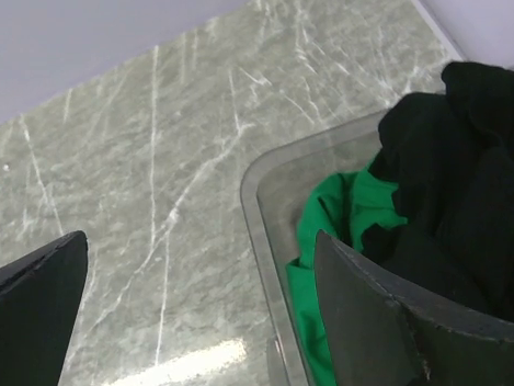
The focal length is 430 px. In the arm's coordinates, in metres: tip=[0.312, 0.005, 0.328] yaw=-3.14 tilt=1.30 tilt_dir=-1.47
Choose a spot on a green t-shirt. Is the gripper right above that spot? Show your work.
Green t-shirt: at (338, 226)
Spot straight below the gripper: (306, 321)
Gap right in the image ~ 0.034 m
Gap up in the image ~ 0.081 m
Image right, in the arm's axes = (cos(yaw), sin(yaw)) = (cos(-3.14), sin(-3.14)) = (-1.000, -0.002)
Image up, in the arm's axes = (-sin(yaw), cos(yaw)) = (0.002, -1.000)
Move = gap right * image right + gap up * image up = 0.034 * (-1.000, -0.002) + 0.081 * (0.002, -1.000) = (-0.034, -0.081) m
Target = tip + move = (0.312, 0.005) + (-0.034, -0.081) = (0.278, -0.076) m
Length of the move = sqrt((-0.034)**2 + (-0.081)**2) = 0.088 m
Lined up (within 0.02 m)? 0.088 >= 0.02, so no
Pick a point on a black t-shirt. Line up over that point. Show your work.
Black t-shirt: at (469, 170)
Spot straight below the gripper: (306, 321)
Gap right in the image ~ 0.125 m
Gap up in the image ~ 0.082 m
Image right, in the arm's axes = (cos(yaw), sin(yaw)) = (cos(-3.14), sin(-3.14)) = (-1.000, -0.002)
Image up, in the arm's axes = (-sin(yaw), cos(yaw)) = (0.002, -1.000)
Move = gap right * image right + gap up * image up = 0.125 * (-1.000, -0.002) + 0.082 * (0.002, -1.000) = (-0.125, -0.082) m
Target = tip + move = (0.312, 0.005) + (-0.125, -0.082) = (0.187, -0.077) m
Length of the move = sqrt((-0.125)**2 + (-0.082)**2) = 0.149 m
Lined up before the move (within 0.02 m)? 0.149 >= 0.02, so no
